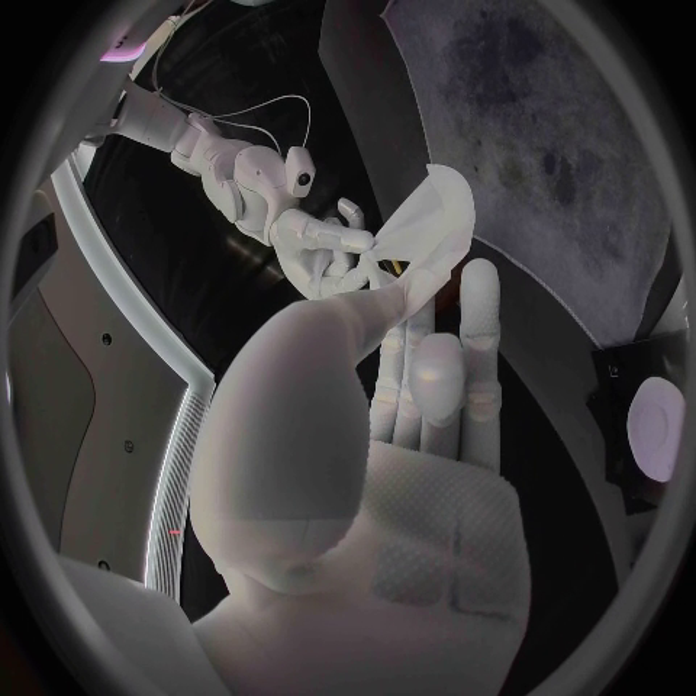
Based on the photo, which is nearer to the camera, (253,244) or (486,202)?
(486,202)

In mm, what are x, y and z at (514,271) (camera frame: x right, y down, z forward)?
(209, -79, 192)

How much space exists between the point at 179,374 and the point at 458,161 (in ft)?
5.609

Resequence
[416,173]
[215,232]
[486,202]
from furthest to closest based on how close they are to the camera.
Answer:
[215,232], [416,173], [486,202]

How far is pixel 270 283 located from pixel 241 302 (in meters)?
0.226

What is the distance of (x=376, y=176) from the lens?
50.2 cm

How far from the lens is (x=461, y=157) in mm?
184

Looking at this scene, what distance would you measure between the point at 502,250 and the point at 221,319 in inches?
57.71

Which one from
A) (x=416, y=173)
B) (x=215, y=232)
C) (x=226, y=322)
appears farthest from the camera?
(x=226, y=322)

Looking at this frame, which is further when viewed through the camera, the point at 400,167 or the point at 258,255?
the point at 258,255

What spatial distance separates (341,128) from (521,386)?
3.469ft

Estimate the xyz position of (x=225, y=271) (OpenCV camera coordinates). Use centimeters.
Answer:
(-75.1, -37.3, 100.7)

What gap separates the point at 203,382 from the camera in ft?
4.250

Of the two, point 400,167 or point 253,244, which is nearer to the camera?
point 400,167

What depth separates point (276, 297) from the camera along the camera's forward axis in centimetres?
117.8

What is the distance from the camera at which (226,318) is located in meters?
1.180

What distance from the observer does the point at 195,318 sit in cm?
114.0

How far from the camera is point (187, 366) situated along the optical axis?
1194 mm

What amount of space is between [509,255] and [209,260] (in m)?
1.329

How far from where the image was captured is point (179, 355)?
114.2cm

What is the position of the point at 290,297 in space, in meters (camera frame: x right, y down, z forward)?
(-0.381, -0.262, 1.201)

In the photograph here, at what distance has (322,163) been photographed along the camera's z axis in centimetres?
81.5

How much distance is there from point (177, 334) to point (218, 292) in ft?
1.763
